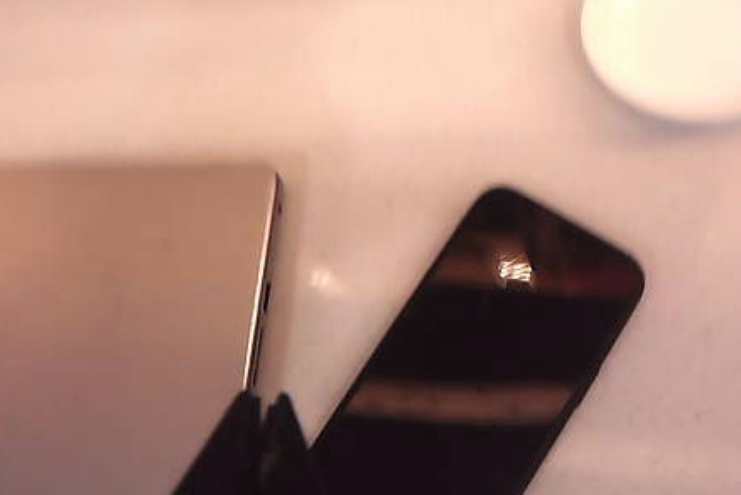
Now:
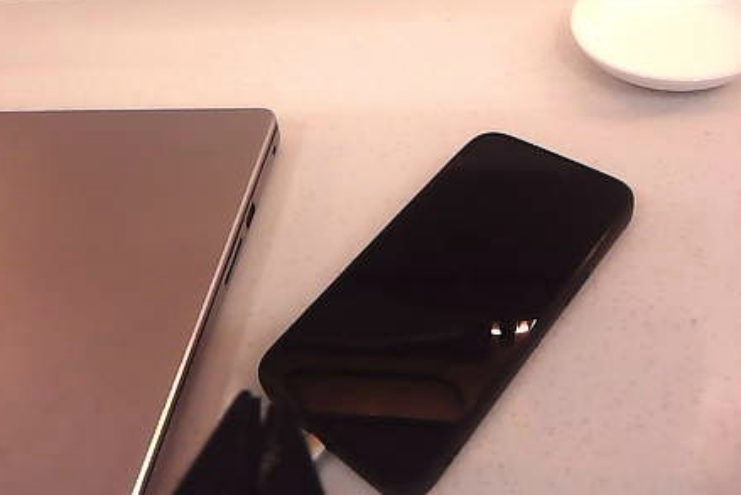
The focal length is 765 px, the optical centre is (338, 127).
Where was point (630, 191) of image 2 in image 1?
[642, 272]
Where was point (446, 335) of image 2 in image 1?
[464, 446]
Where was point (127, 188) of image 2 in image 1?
[142, 275]
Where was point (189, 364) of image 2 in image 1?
hidden
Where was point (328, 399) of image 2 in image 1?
out of view
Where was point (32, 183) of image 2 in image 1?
[51, 268]
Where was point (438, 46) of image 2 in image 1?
[437, 40]
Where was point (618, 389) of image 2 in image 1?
[624, 494]
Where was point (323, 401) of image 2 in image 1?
out of view
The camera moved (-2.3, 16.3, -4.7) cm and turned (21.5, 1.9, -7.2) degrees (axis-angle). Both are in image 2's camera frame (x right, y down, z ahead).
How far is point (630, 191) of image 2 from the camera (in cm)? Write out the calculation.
Same point in image 1: (642, 272)
Lens distortion: small
Without the rotation = (642, 272) rotated by (-21.5, -1.9, 7.2) degrees = (618, 649)
Disparity in y = 649 - 191 = 458 px
Pixels from centre = 649 - 127 = 522 px
Depth = (focal length * move down - pixels from centre * move ahead) / disparity = (765 * 16.3 - 522 * (-4.7)) / 458 = (12469.5 - (-2453.4)) / 458 = 14922.9 / 458 = 32.6 cm
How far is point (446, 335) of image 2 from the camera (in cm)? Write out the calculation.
Same point in image 1: (464, 446)
Lens distortion: small
Without the rotation = (464, 446) rotated by (-21.5, -1.9, 7.2) degrees = (396, 883)
Disparity in y = 883 - 335 = 548 px
Pixels from centre = 883 - 127 = 756 px
Depth = (focal length * move down - pixels from centre * move ahead) / disparity = (765 * 16.3 - 756 * (-4.7)) / 548 = (12469.5 - (-3553.2)) / 548 = 16022.7 / 548 = 29.2 cm
